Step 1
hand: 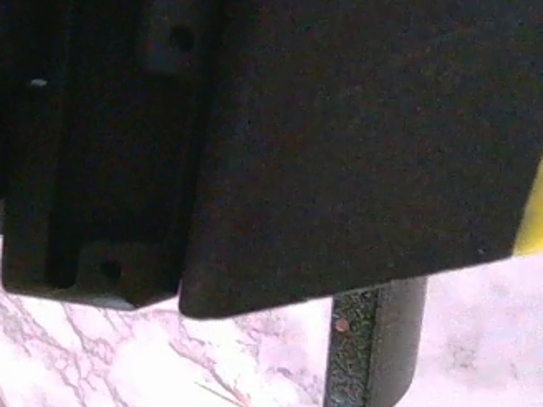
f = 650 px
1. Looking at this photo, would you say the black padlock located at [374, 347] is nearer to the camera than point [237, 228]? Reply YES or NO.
NO
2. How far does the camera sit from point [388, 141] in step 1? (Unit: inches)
2.6 inches
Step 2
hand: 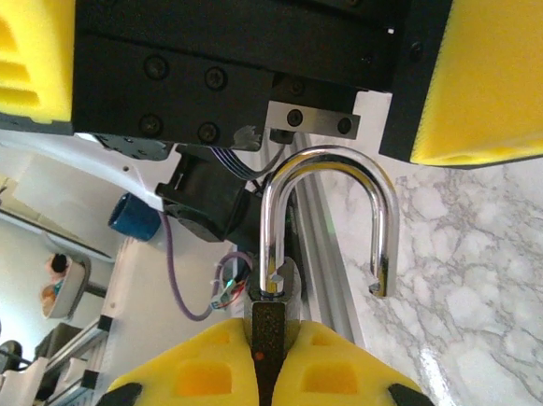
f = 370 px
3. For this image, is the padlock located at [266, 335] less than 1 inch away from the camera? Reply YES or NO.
NO
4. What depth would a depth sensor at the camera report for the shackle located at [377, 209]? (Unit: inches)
3.7 inches
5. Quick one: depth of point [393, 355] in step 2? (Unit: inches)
10.6 inches
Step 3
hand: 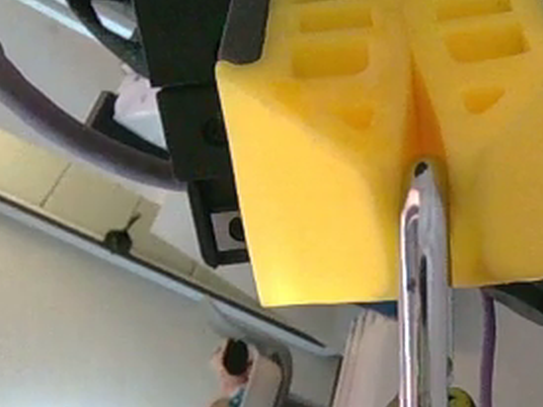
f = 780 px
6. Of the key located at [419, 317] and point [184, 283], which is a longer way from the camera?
Point [184, 283]
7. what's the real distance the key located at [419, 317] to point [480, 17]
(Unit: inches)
1.8 inches
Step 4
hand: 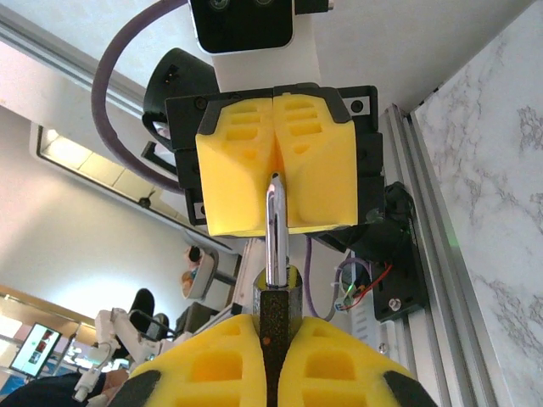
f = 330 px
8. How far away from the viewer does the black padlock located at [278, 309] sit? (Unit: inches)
2.9 inches
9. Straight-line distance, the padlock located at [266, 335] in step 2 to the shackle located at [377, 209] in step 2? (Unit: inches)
1.6 inches
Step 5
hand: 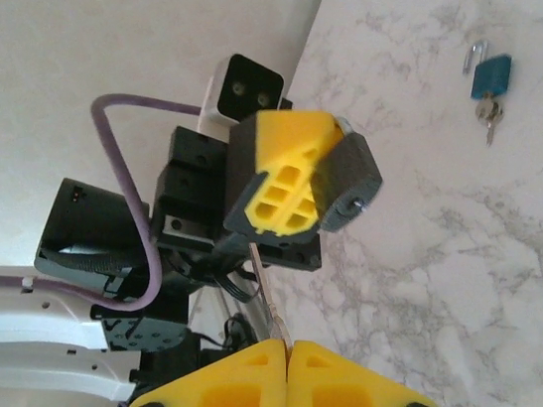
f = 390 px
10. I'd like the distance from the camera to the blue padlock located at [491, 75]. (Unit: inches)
10.3 inches
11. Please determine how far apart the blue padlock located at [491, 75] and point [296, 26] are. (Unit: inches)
18.8 inches
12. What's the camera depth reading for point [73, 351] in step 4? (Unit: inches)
104.3 inches
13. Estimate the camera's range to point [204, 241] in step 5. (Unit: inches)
8.4 inches
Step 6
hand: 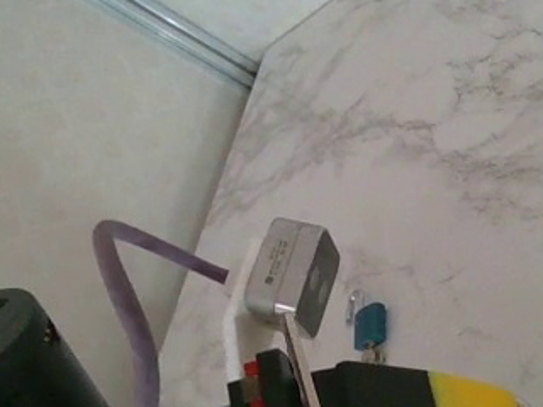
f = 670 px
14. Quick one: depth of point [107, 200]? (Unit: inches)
32.7 inches
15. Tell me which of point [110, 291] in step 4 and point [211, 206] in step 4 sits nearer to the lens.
Point [211, 206] in step 4
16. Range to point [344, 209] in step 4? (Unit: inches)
3.9 inches
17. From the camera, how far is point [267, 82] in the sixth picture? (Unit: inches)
32.5 inches
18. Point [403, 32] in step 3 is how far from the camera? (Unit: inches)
4.0 inches
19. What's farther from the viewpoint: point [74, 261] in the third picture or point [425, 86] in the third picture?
Point [74, 261] in the third picture
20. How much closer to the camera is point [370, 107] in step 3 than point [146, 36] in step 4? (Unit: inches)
20.3 inches
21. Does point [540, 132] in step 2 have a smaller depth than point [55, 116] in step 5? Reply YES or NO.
YES
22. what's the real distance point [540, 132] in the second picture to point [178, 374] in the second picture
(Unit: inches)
3.4 inches
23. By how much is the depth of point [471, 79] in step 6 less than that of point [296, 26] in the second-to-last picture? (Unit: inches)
8.7 inches
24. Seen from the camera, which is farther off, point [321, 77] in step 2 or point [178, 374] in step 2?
Point [321, 77] in step 2
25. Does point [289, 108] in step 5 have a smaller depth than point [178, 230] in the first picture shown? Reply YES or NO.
NO
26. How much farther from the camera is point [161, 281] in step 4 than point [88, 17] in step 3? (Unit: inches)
109.8 inches
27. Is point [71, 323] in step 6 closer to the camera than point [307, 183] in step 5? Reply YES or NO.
NO
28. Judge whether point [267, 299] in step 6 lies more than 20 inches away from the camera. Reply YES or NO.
NO
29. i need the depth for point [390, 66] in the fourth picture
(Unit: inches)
22.7 inches
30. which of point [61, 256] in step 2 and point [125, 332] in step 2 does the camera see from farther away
Point [61, 256] in step 2
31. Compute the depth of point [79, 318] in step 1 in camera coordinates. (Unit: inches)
10.2 inches
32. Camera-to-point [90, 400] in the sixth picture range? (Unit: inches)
9.6 inches
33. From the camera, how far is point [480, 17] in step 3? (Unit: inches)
4.0 inches
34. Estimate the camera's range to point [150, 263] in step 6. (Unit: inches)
33.1 inches
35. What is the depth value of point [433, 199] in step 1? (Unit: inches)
2.6 inches
